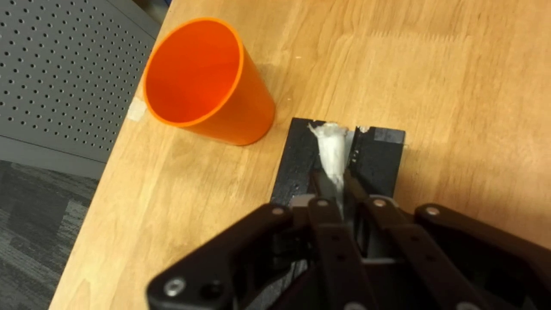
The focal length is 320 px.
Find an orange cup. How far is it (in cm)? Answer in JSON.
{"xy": [207, 95], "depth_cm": 26.8}
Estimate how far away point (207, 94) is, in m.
0.27
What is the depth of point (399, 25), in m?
0.25
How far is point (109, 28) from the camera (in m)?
0.84
